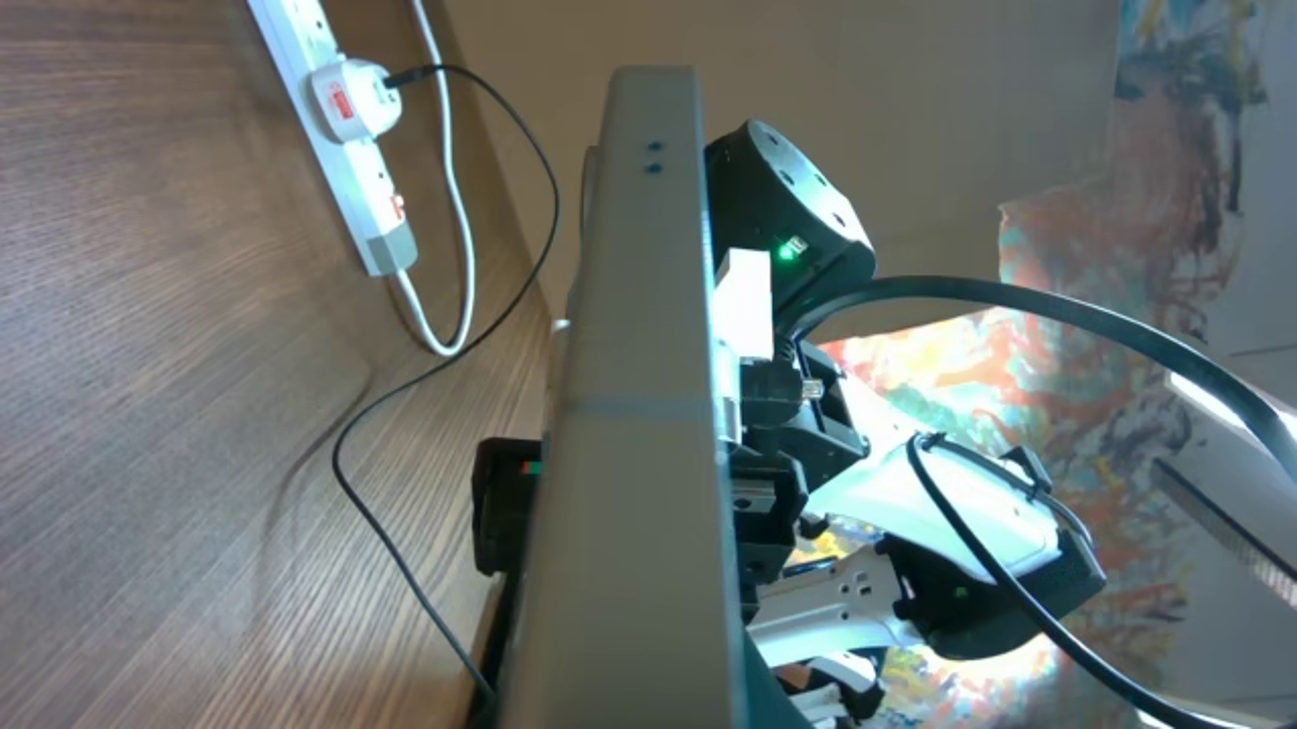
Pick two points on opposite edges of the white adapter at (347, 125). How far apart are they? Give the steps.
Actual size ≈ 6.7 cm
Endpoints: (311, 142), (400, 102)
Apparent size = √((400 - 311)² + (142 - 102)²) = 98 px
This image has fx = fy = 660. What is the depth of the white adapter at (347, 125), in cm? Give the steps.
Depth = focal length × actual size / apparent size = 660 × 6.7 / 98 = 45.1 cm
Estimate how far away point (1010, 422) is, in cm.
244.3
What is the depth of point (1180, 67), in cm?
195.1
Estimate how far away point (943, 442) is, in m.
0.351
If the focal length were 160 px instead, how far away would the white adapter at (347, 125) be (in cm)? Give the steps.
Depth = focal length × actual size / apparent size = 160 × 6.7 / 98 = 10.9 cm
